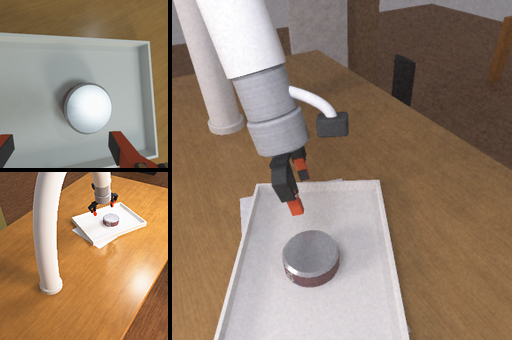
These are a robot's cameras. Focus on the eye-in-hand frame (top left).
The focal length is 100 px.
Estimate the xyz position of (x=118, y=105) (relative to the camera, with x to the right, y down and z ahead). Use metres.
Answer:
(0.070, 0.046, 0.230)

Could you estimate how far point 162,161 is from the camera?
269 millimetres

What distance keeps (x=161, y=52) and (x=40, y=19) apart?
291 mm

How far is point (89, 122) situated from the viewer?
172 mm

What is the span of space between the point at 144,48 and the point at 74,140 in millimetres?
240

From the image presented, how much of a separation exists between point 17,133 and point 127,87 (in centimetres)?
23.1

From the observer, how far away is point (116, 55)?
9.11 inches

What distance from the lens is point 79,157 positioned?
0.202m

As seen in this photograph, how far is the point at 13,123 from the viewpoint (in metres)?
0.165

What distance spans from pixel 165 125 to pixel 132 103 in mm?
108

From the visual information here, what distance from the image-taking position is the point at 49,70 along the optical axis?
7.29 inches

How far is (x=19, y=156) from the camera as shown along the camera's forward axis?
16.8 centimetres

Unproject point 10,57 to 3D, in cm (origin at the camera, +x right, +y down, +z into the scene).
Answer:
(-12.7, -4.7, 16.4)

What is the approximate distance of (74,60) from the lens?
7.89 inches

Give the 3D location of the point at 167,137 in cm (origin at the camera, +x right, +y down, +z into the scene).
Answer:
(19.6, 12.6, 27.6)

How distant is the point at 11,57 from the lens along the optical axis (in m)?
0.164
